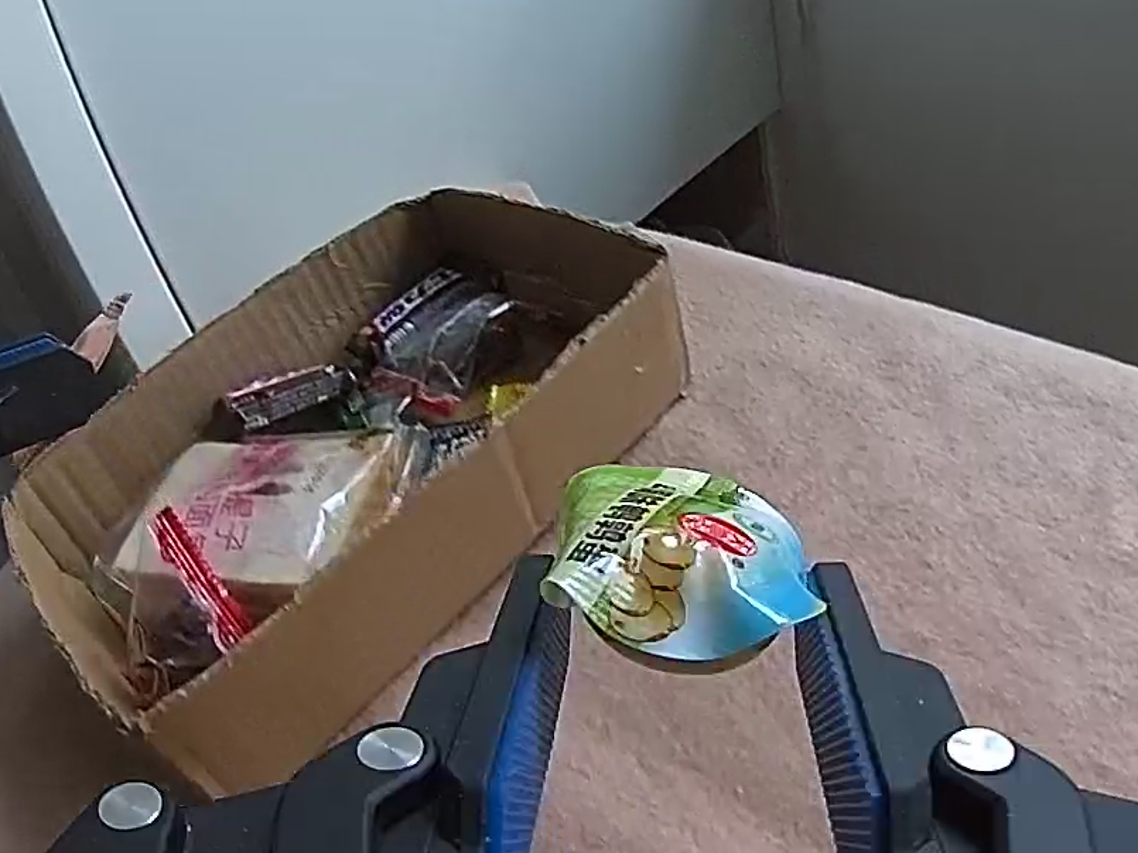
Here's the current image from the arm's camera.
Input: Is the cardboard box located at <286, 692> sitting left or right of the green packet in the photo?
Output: left
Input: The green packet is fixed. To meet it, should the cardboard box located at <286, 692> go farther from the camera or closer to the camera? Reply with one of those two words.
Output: closer
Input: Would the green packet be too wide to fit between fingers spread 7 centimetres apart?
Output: No
